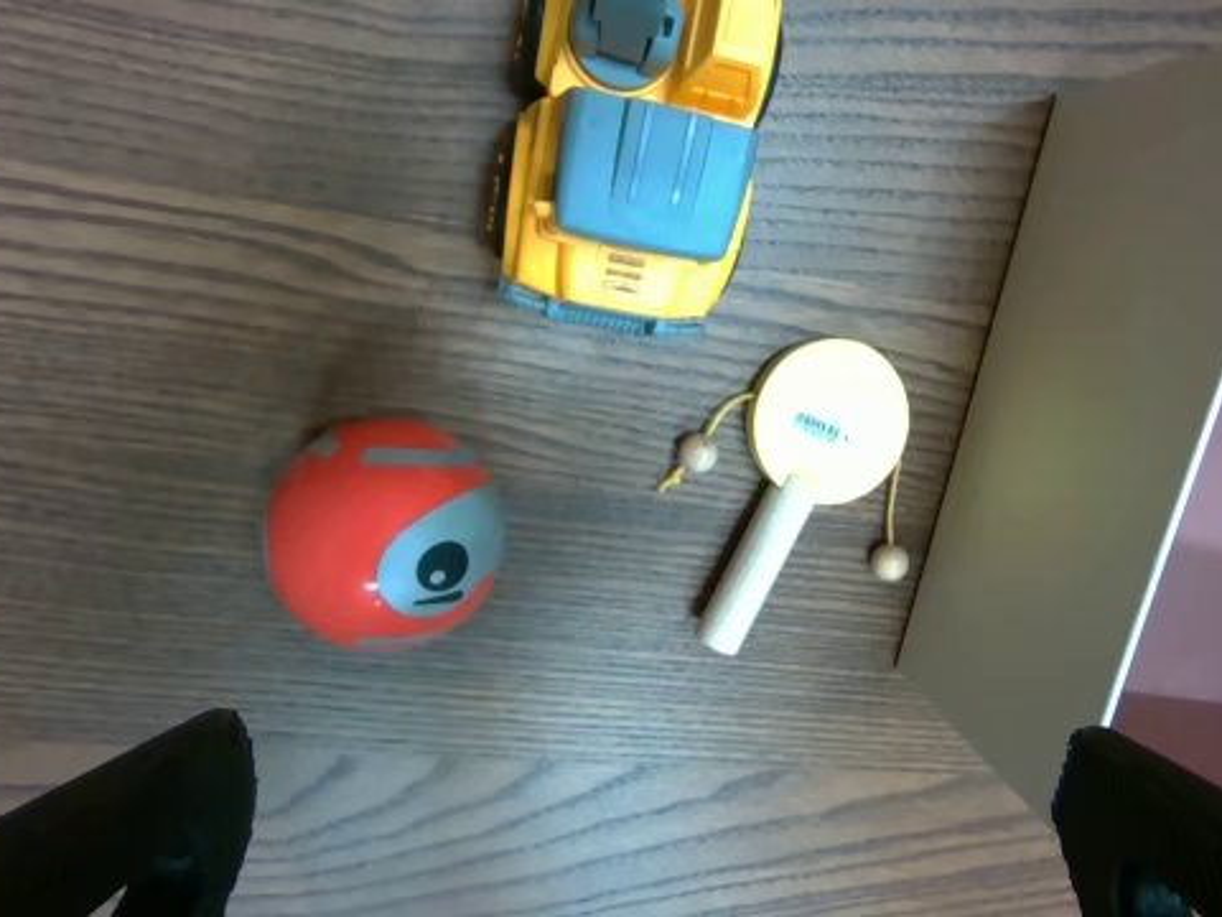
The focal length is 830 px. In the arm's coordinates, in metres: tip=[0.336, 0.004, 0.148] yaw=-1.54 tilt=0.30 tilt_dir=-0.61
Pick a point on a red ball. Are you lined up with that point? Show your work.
Red ball: at (383, 518)
Where the gripper would land: (561, 462)
Error right in the picture ≈ -0.043 m
Error up in the picture ≈ 0.001 m
Picture right, in the arm's axes = (cos(yaw), sin(yaw)) = (cos(-1.54), sin(-1.54)) = (0.031, -1.000)
Picture up, in the arm's axes = (-sin(yaw), cos(yaw)) = (1.000, 0.031)
Move = error right · picture right + error up · picture up = -0.043 · (0.031, -1.000) + 0.001 · (1.000, 0.031) = (0.000, 0.043) m
Target = tip + move = (0.336, 0.004) + (0.000, 0.043) = (0.336, 0.047) m
Distance to move = √(0.000² + 0.043²) = 0.043 m
Lined up (within 0.02 m)? 0.043 ≥ 0.02, so no
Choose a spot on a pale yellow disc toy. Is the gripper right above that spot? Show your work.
Pale yellow disc toy: at (828, 419)
Where the gripper would land: (561, 462)
Error right in the picture ≈ 0.079 m
Error up in the picture ≈ 0.014 m
Picture right, in the arm's axes = (cos(yaw), sin(yaw)) = (cos(-1.54), sin(-1.54)) = (0.031, -1.000)
Picture up, in the arm's axes = (-sin(yaw), cos(yaw)) = (1.000, 0.031)
Move = error right · picture right + error up · picture up = 0.079 · (0.031, -1.000) + 0.014 · (1.000, 0.031) = (0.016, -0.079) m
Target = tip + move = (0.336, 0.004) + (0.016, -0.079) = (0.352, -0.075) m
Distance to move = √(0.016² + (-0.079)²) = 0.081 m
Lined up (within 0.02 m)? 0.081 ≥ 0.02, so no
